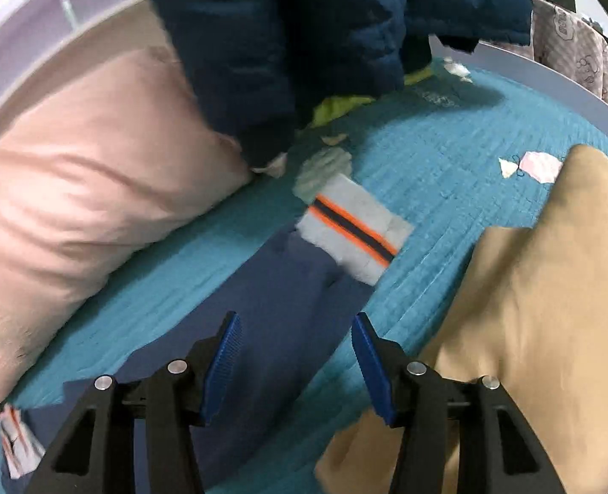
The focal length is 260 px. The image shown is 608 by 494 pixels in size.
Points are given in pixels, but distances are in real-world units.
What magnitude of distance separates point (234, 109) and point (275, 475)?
234mm

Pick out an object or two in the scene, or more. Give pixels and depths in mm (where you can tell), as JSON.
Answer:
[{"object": "outstretched navy sleeve", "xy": [278, 315], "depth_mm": 181}, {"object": "dark blue padded jacket", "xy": [294, 39]}, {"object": "tan garment", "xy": [541, 298]}]

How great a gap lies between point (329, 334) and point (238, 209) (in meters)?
0.174

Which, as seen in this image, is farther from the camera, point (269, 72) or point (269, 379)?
point (269, 379)

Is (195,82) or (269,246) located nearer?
(195,82)

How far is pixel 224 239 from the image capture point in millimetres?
261

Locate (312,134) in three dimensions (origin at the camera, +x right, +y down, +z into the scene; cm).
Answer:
(1.2, -15.7, 34.3)

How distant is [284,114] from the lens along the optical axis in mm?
142

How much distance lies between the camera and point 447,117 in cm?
31.6

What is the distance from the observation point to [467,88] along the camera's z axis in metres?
0.370

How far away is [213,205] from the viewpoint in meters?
0.253

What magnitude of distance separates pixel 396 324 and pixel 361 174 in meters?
0.169

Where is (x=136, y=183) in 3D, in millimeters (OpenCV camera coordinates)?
(-133, -52, 174)

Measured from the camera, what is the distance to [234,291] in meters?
0.209

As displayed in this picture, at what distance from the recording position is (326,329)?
0.174 metres

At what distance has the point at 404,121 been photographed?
12.83 inches

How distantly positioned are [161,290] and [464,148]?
391mm

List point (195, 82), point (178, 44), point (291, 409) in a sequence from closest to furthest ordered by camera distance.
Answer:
point (178, 44), point (195, 82), point (291, 409)
